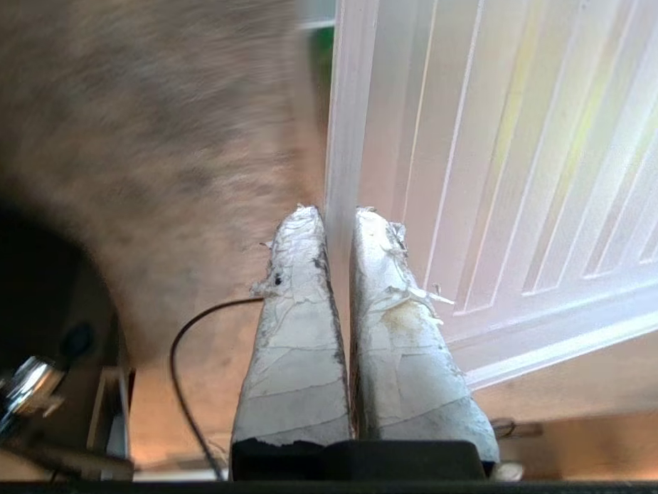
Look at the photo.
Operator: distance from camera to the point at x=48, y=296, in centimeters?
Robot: 34.8 cm.
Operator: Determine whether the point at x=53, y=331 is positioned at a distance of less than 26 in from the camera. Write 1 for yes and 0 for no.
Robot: 1
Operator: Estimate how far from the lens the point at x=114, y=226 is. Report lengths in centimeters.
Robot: 45.5 cm.
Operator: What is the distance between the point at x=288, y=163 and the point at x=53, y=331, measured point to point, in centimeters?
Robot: 23.3 cm.
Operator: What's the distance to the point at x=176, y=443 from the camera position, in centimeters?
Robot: 106.4 cm.
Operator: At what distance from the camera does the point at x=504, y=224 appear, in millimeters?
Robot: 218 mm.
